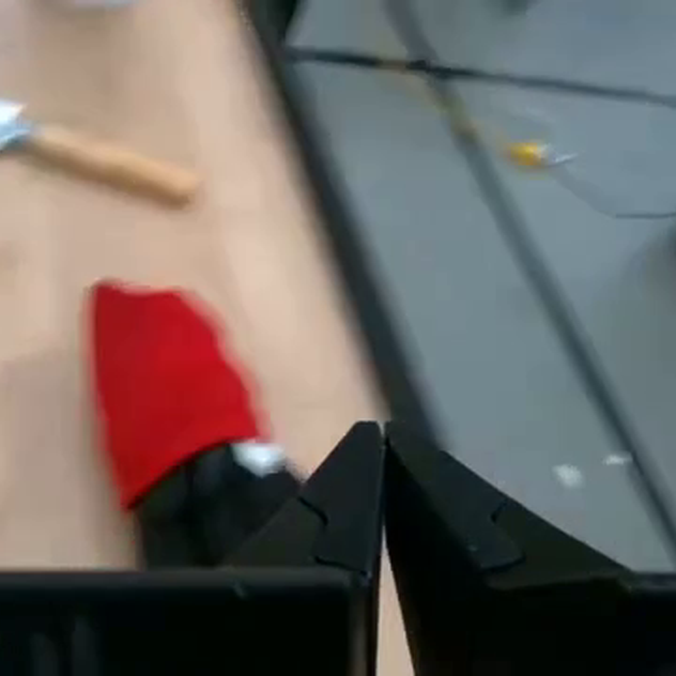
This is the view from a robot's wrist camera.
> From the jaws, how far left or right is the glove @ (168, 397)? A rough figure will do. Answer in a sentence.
The lateral move that lines the hand up with the glove @ (168, 397) is 7 cm to the left.
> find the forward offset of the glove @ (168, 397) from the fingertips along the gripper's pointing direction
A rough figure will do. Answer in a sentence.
To be level with the glove @ (168, 397), the gripper must still advance 13 cm.
